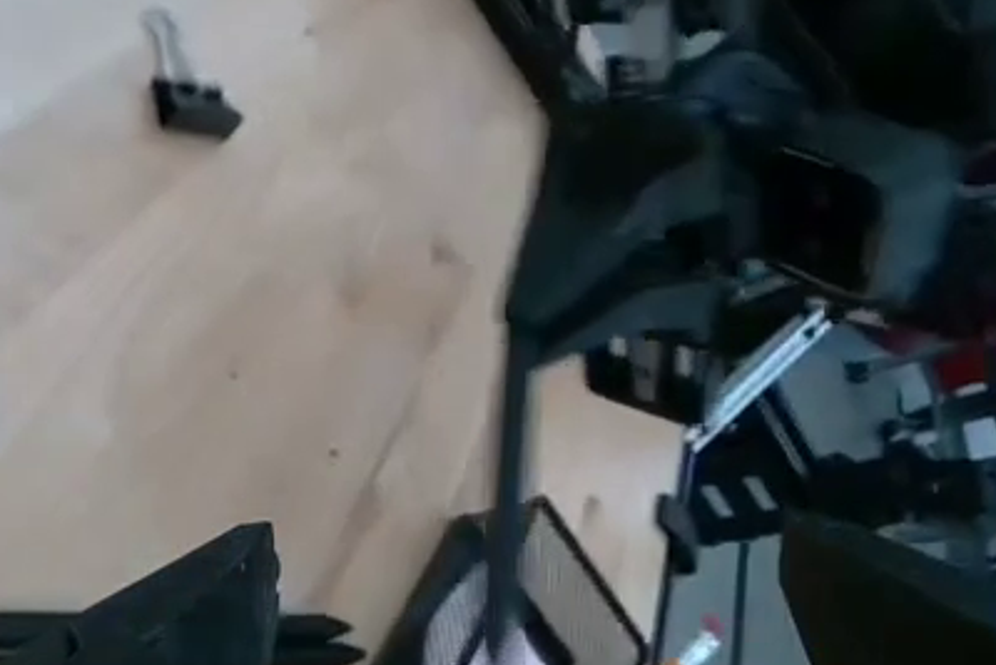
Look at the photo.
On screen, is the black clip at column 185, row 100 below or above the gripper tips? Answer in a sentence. The black clip at column 185, row 100 appears above the gripper tips in the image.
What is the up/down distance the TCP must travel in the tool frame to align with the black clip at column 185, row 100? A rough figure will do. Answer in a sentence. Aligning the fingers with the black clip at column 185, row 100, as seen in the wrist camera, takes a vertical move of 6 centimetres up.
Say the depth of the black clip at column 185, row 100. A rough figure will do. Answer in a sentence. The z-distance from the camera to the black clip at column 185, row 100 is 32 centimetres.
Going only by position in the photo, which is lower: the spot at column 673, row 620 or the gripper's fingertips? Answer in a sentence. The spot at column 673, row 620 is lower in the photo.
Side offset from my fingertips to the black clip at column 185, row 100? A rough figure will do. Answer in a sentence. I need to move sideways to line up with the black clip at column 185, row 100, and the move is 12 centimetres to the left.
